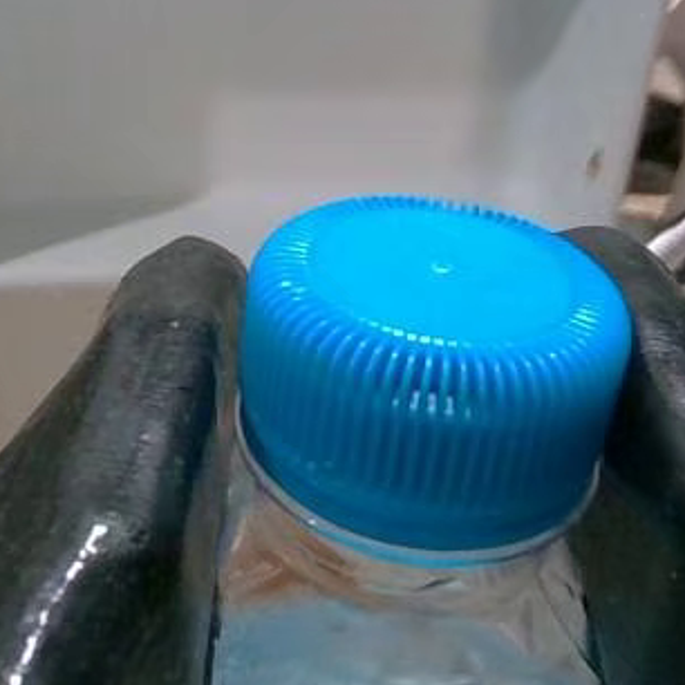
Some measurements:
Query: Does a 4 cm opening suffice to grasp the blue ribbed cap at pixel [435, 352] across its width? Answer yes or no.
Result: Yes
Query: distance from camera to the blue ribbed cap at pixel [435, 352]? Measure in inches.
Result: Somewhere near 2.5 in.
